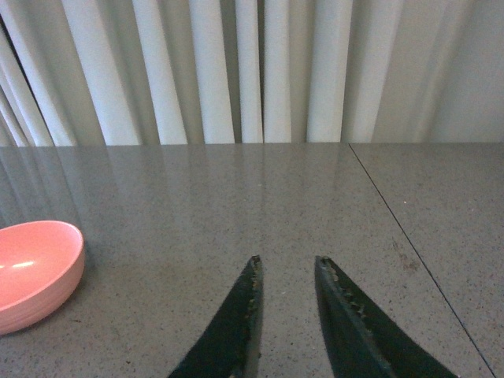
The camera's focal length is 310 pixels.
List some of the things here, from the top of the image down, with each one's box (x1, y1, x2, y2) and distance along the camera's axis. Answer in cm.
1. white curtain: [0, 0, 504, 146], 64.2 cm
2. pink bowl: [0, 220, 84, 335], 35.8 cm

